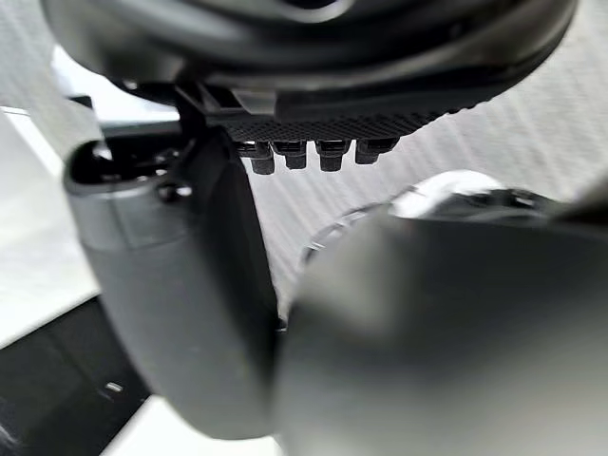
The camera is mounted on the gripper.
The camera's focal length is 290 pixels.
Comparing pixel (410,174) with pixel (301,322), the object at greater depth is pixel (410,174).
Behind pixel (326,326), at a greater camera distance, sits pixel (333,206), by 0.627 m.
Relative to the camera, pixel (436,139) sits at a depth of 0.626 m.
Pixel (205,39) lies at roughly 0.040 m from the camera.
